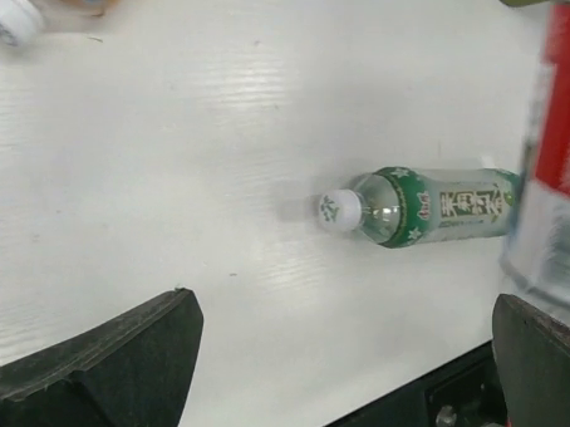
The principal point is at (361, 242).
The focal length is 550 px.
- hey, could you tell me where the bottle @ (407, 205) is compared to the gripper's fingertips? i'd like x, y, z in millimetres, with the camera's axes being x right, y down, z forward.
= [39, -44, 259]
